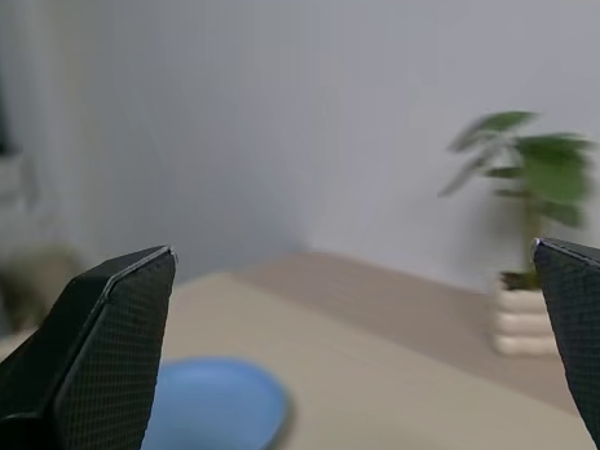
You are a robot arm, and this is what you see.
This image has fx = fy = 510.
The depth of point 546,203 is 556 mm.
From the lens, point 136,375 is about 79 mm away.
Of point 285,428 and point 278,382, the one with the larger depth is point 278,382.
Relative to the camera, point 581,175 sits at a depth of 535 mm.
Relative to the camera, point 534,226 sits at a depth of 580 mm.
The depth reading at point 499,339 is 573 mm.
